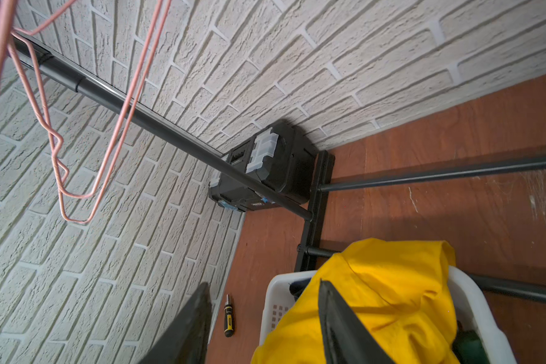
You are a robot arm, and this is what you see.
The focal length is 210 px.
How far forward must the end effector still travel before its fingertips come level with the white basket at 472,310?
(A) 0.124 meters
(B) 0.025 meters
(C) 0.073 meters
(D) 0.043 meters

(C)

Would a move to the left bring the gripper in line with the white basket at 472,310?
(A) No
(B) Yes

(A)

